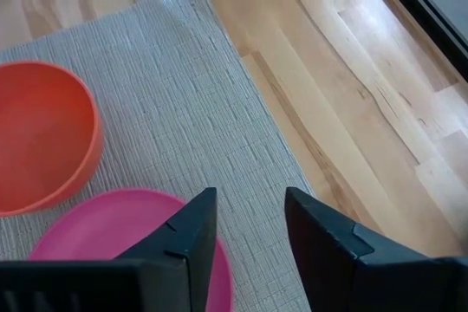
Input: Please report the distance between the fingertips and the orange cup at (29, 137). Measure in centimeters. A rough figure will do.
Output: 30
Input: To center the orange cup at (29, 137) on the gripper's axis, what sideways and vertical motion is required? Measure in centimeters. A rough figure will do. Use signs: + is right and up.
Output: [-23, -3]
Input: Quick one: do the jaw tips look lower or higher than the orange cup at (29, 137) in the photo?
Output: lower
